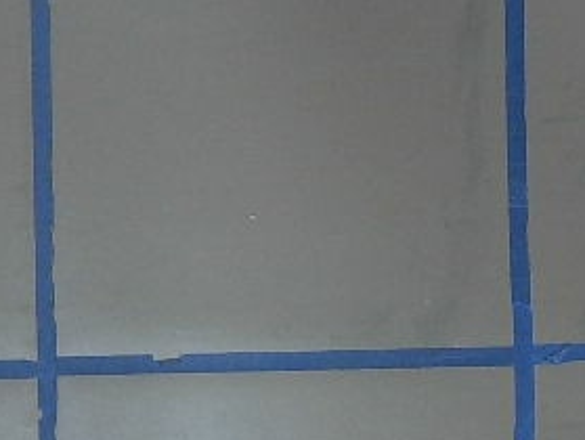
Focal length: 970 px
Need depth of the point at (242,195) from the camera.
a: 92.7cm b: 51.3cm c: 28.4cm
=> b
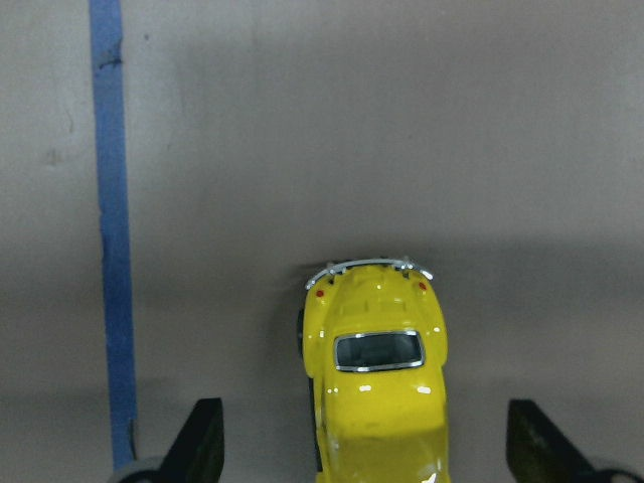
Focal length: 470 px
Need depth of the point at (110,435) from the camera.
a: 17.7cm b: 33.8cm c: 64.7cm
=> a
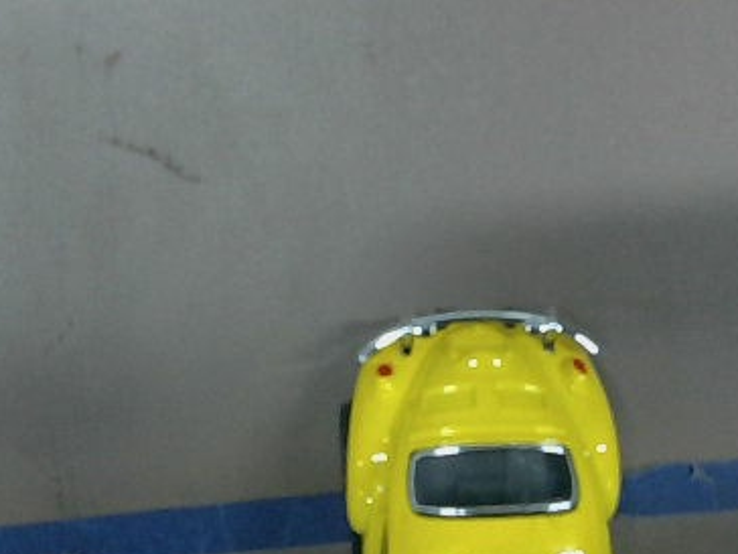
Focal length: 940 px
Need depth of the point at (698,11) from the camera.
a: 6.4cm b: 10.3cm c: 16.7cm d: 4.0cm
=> c
